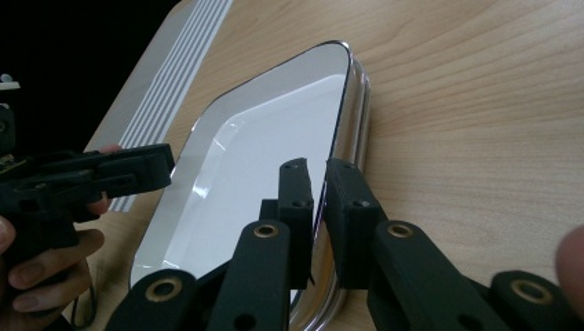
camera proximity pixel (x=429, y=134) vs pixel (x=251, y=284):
Pixel (x=251, y=284)
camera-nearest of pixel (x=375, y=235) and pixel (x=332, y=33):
Pixel (x=375, y=235)
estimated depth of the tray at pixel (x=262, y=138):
8.1 inches
